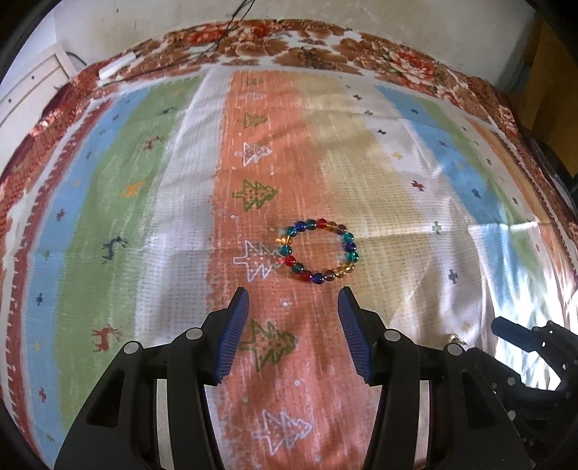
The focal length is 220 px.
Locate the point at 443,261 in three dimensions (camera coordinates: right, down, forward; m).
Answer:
(0.158, 0.023, 0.194)

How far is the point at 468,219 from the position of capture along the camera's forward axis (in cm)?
22.3

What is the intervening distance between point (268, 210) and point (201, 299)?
0.326ft

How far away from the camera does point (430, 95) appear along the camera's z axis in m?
0.467

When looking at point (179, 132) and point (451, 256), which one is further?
point (179, 132)

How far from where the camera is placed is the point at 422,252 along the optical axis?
0.643 ft

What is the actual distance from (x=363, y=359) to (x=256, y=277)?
0.117m

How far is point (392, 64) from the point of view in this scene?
491 mm

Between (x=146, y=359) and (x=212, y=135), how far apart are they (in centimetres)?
26.5

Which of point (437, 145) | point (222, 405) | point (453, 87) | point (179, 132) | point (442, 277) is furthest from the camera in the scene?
point (453, 87)

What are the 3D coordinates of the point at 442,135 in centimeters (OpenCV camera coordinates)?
(30.1, -20.8, 33.7)

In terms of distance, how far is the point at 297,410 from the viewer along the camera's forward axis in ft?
0.407

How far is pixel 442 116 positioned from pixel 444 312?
493mm

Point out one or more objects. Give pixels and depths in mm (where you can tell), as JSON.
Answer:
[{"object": "ring", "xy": [456, 338]}, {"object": "striped cloth", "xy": [108, 203], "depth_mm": 186}]

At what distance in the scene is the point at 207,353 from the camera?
68mm

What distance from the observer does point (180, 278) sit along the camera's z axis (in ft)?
0.534

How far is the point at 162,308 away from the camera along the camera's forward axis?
14.7 centimetres

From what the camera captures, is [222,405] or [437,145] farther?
[437,145]
